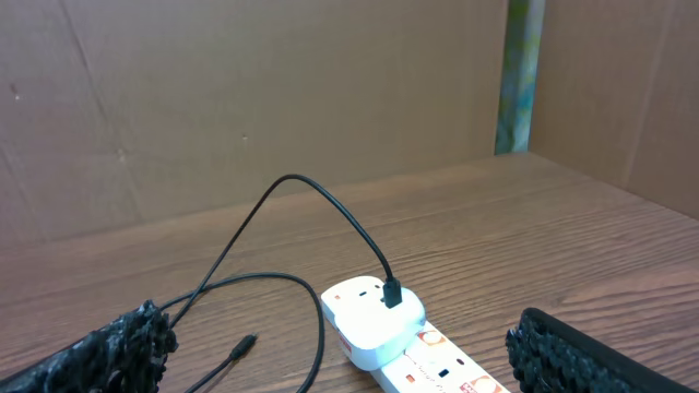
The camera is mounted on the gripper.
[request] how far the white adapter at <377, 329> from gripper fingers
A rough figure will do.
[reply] around 7 inches
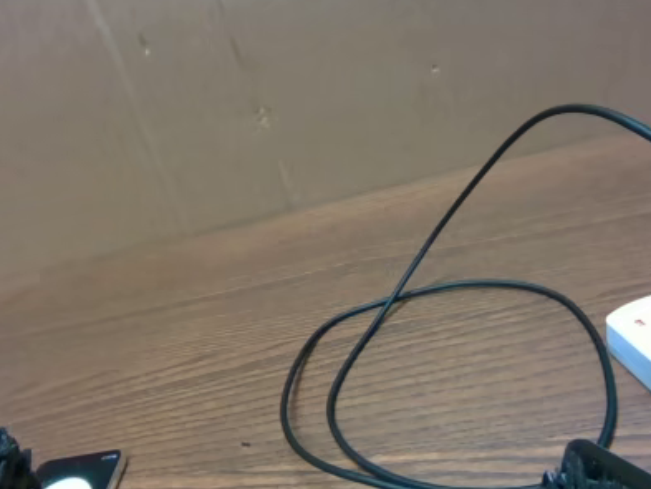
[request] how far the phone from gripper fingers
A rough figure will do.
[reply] around 13 inches
